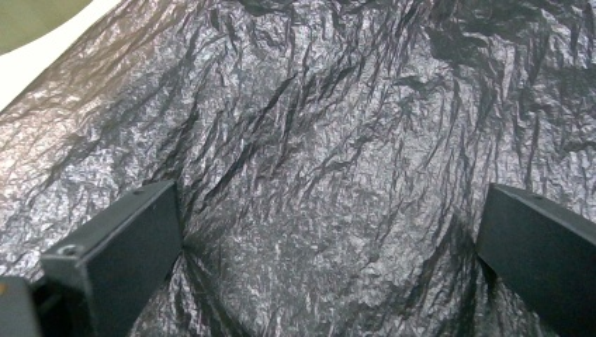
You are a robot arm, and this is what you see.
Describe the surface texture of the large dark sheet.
It is shiny and covered in fine creases and wrinkles.
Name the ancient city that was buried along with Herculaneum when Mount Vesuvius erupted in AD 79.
Pompeii
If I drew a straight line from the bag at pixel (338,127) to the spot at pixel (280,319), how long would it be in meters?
They're about 0.060 meters apart.
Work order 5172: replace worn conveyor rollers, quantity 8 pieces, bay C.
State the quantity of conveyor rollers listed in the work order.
The work order lists 8 pieces.
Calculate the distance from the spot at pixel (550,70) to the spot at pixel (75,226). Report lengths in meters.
Somewhere around 0.184 meters.
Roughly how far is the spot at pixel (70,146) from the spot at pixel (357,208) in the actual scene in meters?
~0.094 meters
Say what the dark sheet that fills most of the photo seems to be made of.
It seems to be made of thin plastic.
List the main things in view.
A large dark crinkled sheet, two black gripper fingers at the lower sides, and a white and green area in the top left corner are in view.
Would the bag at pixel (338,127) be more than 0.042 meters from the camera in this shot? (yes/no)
Yes
